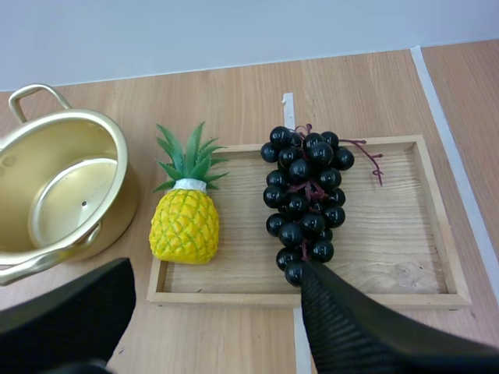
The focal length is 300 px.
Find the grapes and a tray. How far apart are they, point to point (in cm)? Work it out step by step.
Grapes: at (303, 195), depth ≈ 26.8 cm
Tray: at (390, 226), depth ≈ 27.7 cm
Offset across the image ≈ 8.6 cm
Depth offset = 27.7 - 26.8 = 0.9 cm
Distance = √(offset across the image² + depth offset²) = √(8.6² + 0.9²) = 8.6 cm
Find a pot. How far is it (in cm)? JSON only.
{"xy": [123, 167], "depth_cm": 27.3}
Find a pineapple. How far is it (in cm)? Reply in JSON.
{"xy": [185, 226], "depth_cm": 24.3}
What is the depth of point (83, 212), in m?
0.338
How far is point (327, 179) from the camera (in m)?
0.256
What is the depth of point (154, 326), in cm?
27.4
